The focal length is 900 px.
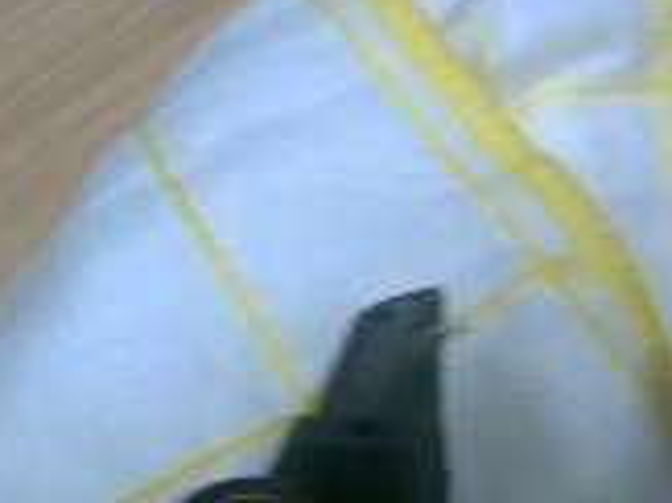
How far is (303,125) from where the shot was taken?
0.123 meters

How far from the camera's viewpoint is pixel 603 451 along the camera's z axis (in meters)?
0.091

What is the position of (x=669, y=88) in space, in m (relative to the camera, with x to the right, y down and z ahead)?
(0.061, -0.030, 0.160)

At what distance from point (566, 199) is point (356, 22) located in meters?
0.049

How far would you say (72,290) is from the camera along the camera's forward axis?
0.112m

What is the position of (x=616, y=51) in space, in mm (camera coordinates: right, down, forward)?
(51, -36, 160)

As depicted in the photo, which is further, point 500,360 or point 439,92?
point 439,92

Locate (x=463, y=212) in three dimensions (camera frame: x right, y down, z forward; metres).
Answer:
(0.016, -0.005, 0.109)

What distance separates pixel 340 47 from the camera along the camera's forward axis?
0.136m

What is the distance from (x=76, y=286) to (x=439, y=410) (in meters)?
0.048

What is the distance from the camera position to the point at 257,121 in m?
0.126

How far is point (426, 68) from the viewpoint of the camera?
0.435ft

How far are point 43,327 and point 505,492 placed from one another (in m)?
0.056

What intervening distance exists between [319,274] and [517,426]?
3.0cm

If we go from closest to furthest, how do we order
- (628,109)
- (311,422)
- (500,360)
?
(311,422) < (500,360) < (628,109)

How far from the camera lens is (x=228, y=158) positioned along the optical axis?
12.2 cm

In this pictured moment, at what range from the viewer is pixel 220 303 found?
108 mm

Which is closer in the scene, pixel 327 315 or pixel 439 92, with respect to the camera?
pixel 327 315

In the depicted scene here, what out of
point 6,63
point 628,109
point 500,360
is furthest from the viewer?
point 6,63

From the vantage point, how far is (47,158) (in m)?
0.209

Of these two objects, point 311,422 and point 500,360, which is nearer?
point 311,422

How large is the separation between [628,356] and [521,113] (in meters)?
0.070

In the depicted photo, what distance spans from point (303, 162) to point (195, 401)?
0.111ft
